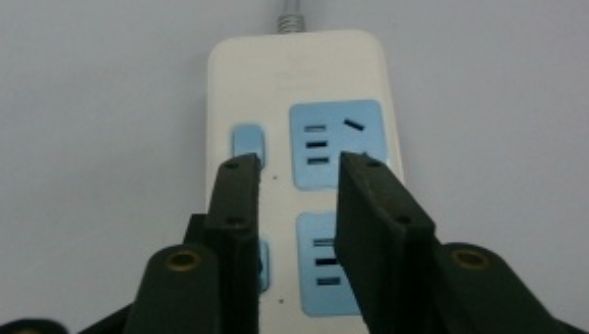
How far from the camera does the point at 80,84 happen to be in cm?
20.4

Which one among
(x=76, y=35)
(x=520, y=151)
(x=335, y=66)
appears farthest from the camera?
(x=76, y=35)

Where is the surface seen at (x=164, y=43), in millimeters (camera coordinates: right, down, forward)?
(-64, -61, 212)

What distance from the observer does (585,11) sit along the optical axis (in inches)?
8.62

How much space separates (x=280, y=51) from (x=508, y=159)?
10.6cm

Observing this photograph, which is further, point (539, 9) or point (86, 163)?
point (539, 9)

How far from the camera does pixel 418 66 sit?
20.8 cm

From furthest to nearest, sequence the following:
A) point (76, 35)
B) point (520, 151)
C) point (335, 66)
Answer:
1. point (76, 35)
2. point (520, 151)
3. point (335, 66)

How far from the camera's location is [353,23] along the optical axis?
21.6 centimetres

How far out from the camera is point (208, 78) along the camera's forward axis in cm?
17.3

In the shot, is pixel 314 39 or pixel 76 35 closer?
pixel 314 39

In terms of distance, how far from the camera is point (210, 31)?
0.704 feet

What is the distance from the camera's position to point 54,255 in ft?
0.577

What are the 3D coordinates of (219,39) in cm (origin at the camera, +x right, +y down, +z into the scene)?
(-3.7, -6.2, 21.3)

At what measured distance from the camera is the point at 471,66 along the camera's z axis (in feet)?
0.682

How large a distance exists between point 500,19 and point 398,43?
0.051m

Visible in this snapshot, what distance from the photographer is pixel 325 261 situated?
0.148 m

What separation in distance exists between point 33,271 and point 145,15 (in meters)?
0.132

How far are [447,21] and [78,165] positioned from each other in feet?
0.606

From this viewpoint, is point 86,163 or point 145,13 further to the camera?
point 145,13

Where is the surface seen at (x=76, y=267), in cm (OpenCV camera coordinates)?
(-8.9, 4.1, 17.4)

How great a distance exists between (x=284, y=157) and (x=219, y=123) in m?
0.028

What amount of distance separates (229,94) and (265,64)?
0.064 ft
